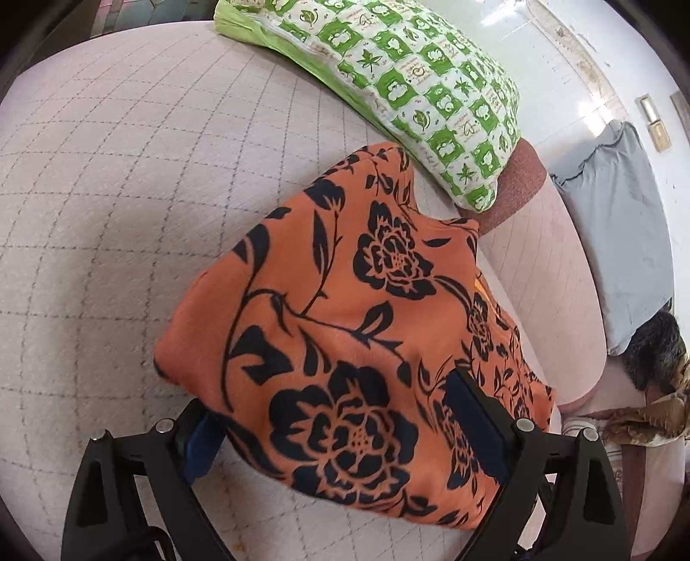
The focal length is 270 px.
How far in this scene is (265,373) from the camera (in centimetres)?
8.1

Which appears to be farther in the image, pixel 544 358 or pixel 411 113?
pixel 544 358

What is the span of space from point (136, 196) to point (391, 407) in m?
0.173

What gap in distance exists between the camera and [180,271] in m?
0.116

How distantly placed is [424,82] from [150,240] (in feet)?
1.069

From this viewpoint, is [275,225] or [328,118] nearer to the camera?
[275,225]

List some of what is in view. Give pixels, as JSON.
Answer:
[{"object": "quilted mattress", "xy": [107, 194]}]

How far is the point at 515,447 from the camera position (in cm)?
5.8

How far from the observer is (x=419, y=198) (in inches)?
12.55

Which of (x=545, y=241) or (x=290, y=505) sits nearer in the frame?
(x=290, y=505)

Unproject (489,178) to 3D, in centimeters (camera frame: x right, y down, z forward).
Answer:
(19.8, -16.2, 29.6)

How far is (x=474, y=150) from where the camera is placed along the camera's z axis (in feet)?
0.907

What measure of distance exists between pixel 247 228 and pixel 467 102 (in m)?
0.314

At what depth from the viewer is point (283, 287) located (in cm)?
9.7

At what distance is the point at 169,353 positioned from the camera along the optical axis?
0.215 feet

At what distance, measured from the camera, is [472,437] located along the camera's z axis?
0.080 meters

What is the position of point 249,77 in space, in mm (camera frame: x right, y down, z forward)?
(-106, -244, 206)

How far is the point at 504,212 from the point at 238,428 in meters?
0.518
